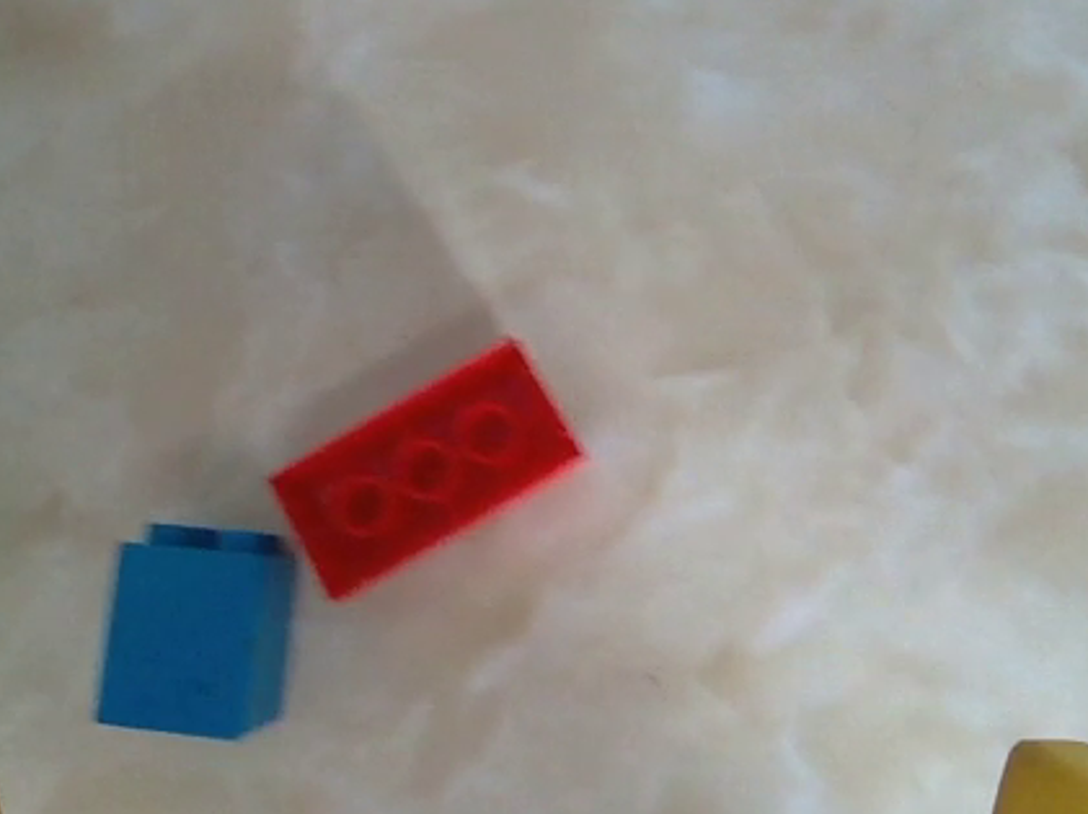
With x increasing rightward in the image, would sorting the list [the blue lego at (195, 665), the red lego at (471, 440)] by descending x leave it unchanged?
no
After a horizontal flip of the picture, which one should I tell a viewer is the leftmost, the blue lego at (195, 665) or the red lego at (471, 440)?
the red lego
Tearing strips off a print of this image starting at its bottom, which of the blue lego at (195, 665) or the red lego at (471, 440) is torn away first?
the blue lego
